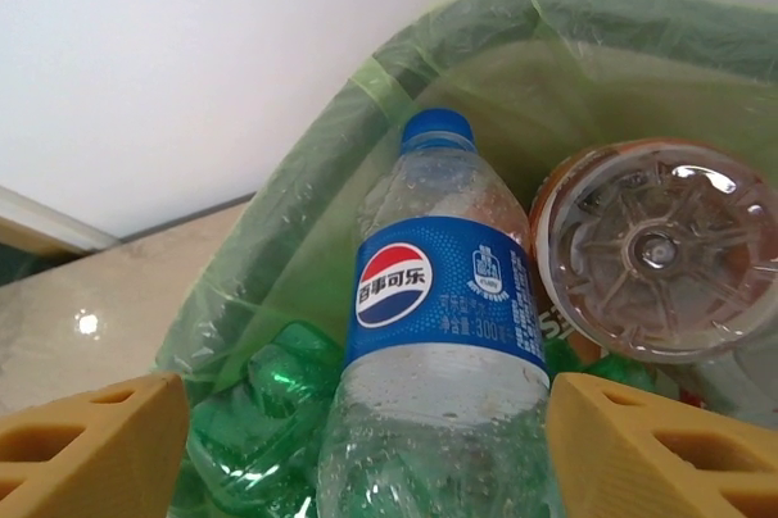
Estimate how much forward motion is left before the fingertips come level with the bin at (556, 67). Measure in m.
0.133
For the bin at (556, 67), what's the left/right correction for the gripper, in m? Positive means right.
0.072
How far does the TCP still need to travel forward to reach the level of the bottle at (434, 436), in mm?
9
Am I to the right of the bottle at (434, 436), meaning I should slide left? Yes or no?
no
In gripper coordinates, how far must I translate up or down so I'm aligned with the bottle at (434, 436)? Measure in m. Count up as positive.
-0.021
